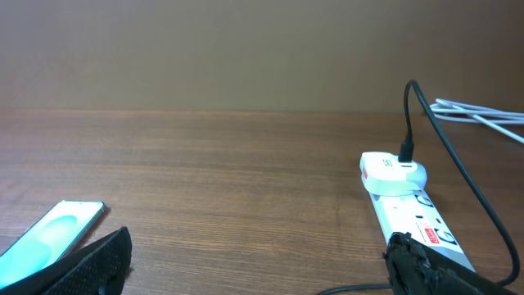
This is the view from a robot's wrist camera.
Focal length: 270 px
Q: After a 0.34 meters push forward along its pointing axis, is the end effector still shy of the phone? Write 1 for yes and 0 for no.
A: 0
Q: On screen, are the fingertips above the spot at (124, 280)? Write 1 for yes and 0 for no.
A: 1.
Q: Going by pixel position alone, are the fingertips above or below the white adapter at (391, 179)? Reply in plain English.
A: The fingertips appear below the white adapter at (391, 179) in the photo.
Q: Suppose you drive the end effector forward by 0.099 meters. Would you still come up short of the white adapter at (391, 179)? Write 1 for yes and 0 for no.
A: 1
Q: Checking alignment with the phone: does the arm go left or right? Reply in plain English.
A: Confirmed: left.
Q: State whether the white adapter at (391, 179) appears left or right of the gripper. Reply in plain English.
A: Right, I think.
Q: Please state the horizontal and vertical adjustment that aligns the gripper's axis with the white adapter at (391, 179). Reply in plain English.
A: Move 0.156 meters right and 0.094 meters down.
